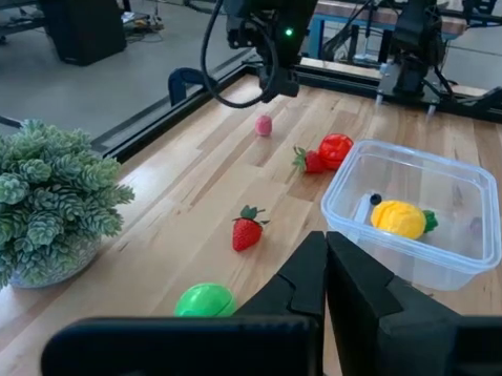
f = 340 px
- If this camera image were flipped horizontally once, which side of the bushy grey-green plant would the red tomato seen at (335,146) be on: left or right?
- Left
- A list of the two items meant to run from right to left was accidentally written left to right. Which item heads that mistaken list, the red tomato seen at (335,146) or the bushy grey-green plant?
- The bushy grey-green plant
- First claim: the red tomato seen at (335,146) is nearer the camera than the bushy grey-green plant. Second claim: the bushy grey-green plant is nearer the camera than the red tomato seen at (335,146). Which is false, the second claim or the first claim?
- The first claim
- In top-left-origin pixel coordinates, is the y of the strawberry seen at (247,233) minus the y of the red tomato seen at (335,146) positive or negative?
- Positive
